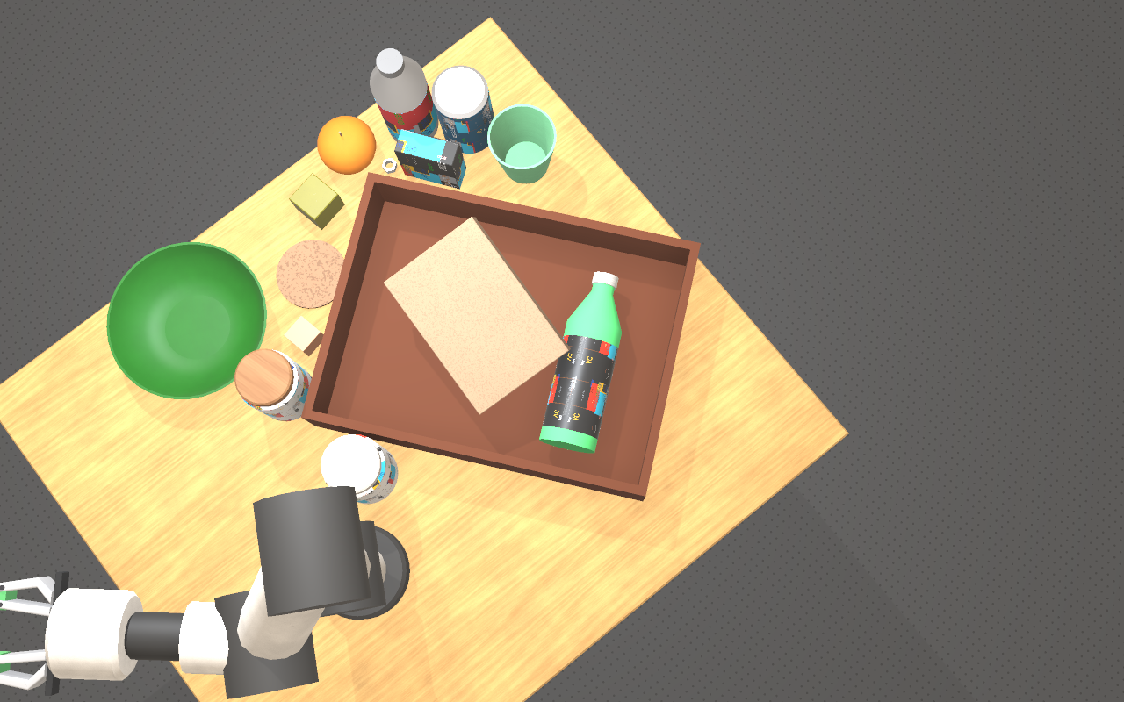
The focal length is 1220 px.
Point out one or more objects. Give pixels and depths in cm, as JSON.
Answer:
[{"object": "bottle", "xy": [403, 95], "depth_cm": 139.4}]

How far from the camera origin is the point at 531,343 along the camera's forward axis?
1.39 meters

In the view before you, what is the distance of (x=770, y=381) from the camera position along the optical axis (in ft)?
4.79

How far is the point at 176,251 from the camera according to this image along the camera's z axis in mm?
1473

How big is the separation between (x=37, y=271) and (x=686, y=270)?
1377 millimetres

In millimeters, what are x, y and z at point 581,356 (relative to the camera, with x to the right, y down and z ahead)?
(23, 7, 1402)

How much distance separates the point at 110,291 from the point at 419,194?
1015 mm

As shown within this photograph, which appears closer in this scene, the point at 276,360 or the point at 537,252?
the point at 276,360

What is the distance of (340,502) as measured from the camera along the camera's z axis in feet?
3.15

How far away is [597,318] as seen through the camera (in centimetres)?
141.3

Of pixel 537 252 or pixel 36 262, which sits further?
pixel 36 262

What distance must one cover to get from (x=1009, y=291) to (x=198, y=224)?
1.47m

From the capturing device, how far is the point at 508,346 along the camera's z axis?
1.39 m

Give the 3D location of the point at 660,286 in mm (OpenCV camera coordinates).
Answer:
(120, -78, 1484)

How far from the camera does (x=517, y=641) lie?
1.41 metres

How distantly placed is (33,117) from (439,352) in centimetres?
131.3

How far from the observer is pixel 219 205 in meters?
2.25
